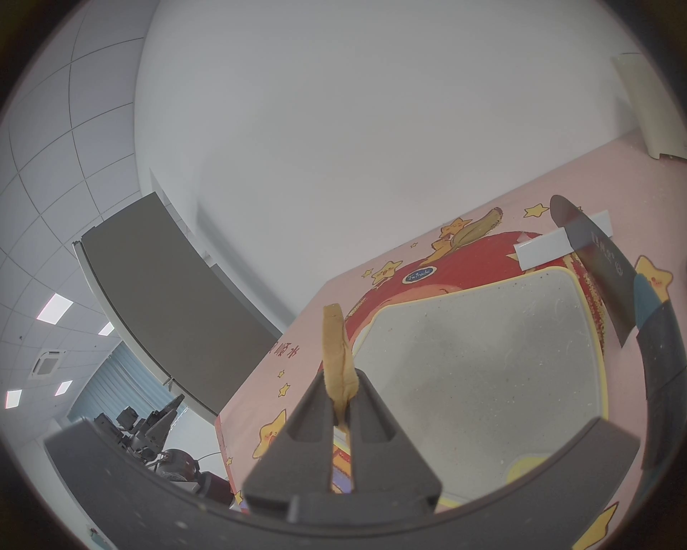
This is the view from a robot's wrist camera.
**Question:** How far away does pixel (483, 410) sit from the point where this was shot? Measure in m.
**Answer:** That's 0.090 metres.

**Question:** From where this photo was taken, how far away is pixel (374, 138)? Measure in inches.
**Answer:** 13.9 inches or so.

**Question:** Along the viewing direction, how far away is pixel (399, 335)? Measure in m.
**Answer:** Its depth is about 0.219 metres.

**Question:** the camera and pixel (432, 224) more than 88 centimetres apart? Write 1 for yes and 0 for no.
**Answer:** 0

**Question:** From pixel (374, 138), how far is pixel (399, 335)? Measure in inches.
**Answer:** My estimate is 15.8 inches.

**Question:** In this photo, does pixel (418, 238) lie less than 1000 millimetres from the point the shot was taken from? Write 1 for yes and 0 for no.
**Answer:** 1

